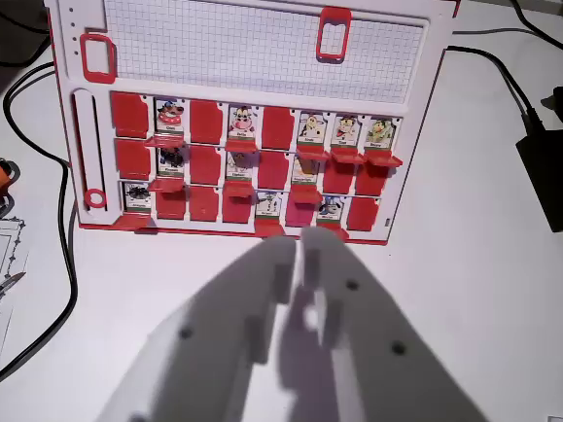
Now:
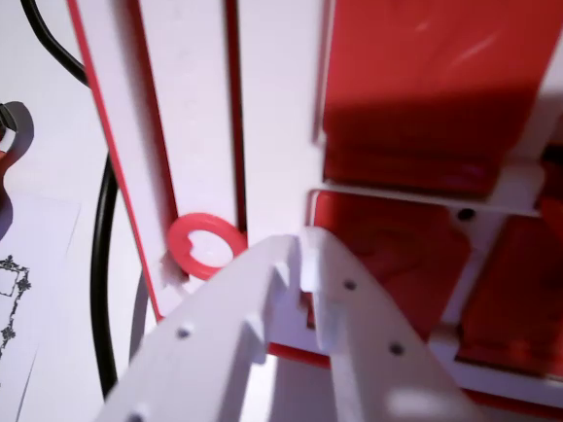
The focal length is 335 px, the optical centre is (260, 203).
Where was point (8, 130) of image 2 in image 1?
[12, 171]
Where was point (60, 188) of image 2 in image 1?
[35, 192]
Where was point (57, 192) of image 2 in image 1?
[34, 194]
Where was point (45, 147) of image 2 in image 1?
[26, 178]
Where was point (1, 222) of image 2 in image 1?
[8, 206]
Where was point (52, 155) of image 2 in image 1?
[30, 181]
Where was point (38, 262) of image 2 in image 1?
[28, 217]
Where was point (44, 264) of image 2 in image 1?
[31, 218]
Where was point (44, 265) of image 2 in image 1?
[31, 218]
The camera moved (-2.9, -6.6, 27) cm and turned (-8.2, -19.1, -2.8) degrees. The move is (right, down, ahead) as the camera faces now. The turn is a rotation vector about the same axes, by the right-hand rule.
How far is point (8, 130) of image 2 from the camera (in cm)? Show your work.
Same point in image 1: (12, 171)
Lens distortion: small
With the camera's turn undone = (12, 171) rotated by (8.2, 19.1, 2.8) degrees = (154, 122)
Parallax in x = 154 − 8 = 146 px
Pixels from centre = 154 − 260 = -106 px
Depth = (focal length × move right − pixels from centre × move ahead) ÷ parallax = (335 × (-2.9) − (-106) × 27) ÷ 146 = (-971.5 − (-2862)) ÷ 146 = 1890.5 ÷ 146 = 12.9 cm
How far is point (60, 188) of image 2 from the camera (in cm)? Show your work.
Same point in image 1: (35, 192)
Lens distortion: small
With the camera's turn undone = (35, 192) rotated by (8.2, 19.1, 2.8) degrees = (171, 141)
Parallax in x = 171 − 60 = 111 px
Pixels from centre = 171 − 260 = -89 px
Depth = (focal length × move right − pixels from centre × move ahead) ÷ parallax = (335 × (-2.9) − (-89) × 27) ÷ 111 = (-971.5 − (-2403)) ÷ 111 = 1431.5 ÷ 111 = 12.9 cm
